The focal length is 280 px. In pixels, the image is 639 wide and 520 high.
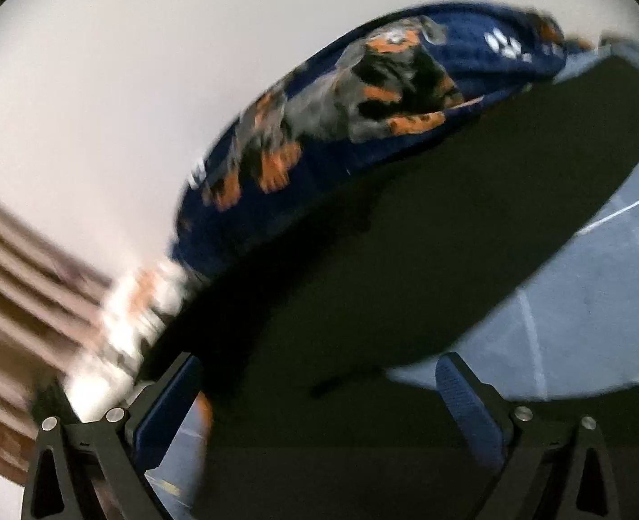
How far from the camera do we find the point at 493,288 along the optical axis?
18.7cm

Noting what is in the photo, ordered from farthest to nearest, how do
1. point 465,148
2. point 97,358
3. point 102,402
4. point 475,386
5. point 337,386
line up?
point 97,358 → point 102,402 → point 465,148 → point 337,386 → point 475,386

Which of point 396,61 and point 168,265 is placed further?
point 168,265

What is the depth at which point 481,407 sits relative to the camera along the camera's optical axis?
67 mm

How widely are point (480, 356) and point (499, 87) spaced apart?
294 millimetres

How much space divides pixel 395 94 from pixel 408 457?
1.095 ft

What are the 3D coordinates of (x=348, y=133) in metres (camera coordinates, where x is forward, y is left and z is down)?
(0.283, -0.032, -0.139)

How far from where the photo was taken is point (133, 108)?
0.403 m

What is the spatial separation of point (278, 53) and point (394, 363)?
456mm

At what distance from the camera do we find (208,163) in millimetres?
487

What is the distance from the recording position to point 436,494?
12.5cm

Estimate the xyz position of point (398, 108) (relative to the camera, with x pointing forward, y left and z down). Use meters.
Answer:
(0.258, -0.084, -0.162)

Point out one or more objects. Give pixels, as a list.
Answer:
- sheet [591, 311]
- pants [366, 283]

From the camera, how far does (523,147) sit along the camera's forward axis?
0.697 feet

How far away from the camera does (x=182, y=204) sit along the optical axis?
56.8cm

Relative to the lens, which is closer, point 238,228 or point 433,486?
point 433,486

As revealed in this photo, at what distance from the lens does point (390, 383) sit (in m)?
0.204

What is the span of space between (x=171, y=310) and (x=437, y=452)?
65.9 cm
